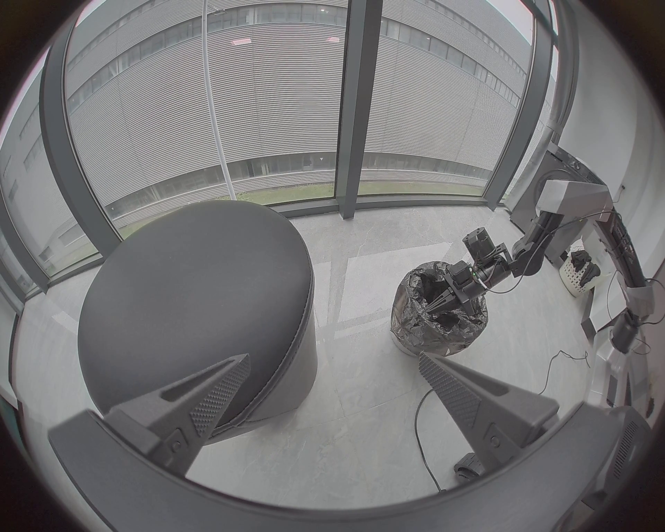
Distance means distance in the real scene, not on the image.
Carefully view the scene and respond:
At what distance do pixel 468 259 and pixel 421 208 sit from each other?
0.48m

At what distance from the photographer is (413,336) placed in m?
0.39

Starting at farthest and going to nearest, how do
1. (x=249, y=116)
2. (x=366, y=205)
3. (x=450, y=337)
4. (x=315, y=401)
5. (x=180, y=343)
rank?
(x=366, y=205) → (x=249, y=116) → (x=315, y=401) → (x=450, y=337) → (x=180, y=343)

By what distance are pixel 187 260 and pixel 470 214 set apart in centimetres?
164.0

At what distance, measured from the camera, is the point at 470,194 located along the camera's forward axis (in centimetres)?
129.3

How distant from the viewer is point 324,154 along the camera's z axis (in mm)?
809

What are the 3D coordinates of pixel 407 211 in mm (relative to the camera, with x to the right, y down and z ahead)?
(487, -359, 1082)

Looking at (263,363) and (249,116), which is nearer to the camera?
(263,363)

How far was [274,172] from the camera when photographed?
2.644 feet

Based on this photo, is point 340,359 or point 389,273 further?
point 389,273

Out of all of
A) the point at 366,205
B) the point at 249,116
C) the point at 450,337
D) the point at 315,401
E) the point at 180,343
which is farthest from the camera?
the point at 366,205

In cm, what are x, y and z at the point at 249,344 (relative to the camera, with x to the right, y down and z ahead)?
(-5.7, 5.5, 11.2)

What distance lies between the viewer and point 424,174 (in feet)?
3.41

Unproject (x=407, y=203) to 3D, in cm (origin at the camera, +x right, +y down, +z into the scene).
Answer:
(50.5, -42.1, 110.7)

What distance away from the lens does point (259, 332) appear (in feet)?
0.39

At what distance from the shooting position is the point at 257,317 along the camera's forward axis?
0.410 feet

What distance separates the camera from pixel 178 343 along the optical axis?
0.10 metres

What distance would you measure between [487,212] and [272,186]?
1.72m

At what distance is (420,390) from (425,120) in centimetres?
123.6

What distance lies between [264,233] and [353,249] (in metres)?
0.66

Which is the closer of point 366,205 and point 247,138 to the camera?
point 247,138

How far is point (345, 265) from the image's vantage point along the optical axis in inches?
29.77

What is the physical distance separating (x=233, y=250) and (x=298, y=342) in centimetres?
11.0
